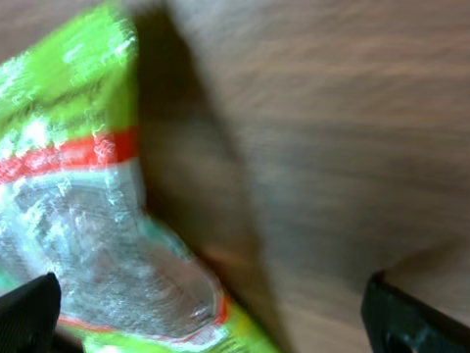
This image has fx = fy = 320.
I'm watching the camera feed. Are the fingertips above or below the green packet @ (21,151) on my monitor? below
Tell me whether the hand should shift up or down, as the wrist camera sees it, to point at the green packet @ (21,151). up
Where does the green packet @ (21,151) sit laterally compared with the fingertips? 6 cm to the left
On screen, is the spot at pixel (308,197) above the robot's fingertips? yes
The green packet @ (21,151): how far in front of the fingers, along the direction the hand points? about 2 cm
